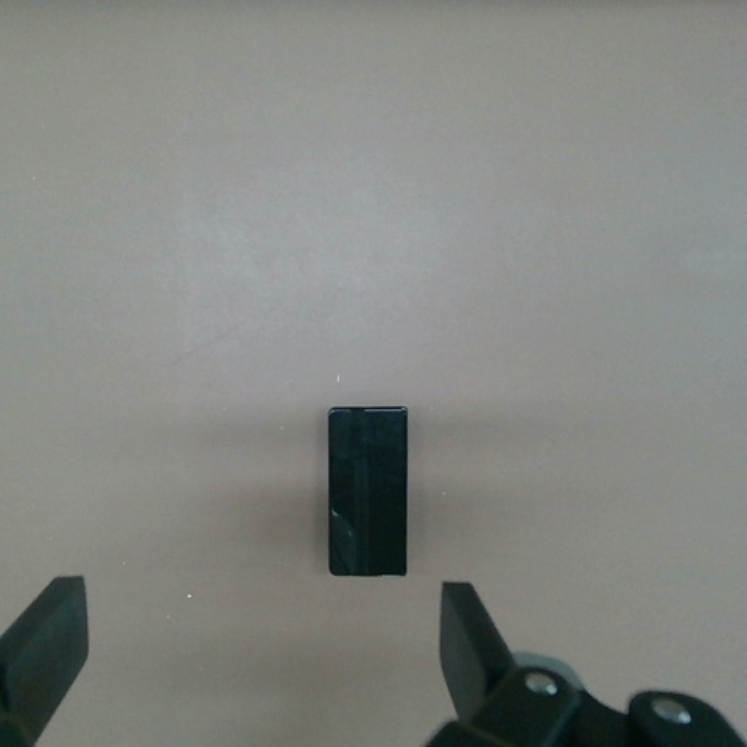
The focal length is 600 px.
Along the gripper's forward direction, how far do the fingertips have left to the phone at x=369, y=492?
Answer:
14.7 inches
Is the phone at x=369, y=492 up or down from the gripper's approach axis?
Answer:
down
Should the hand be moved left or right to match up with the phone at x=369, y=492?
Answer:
right
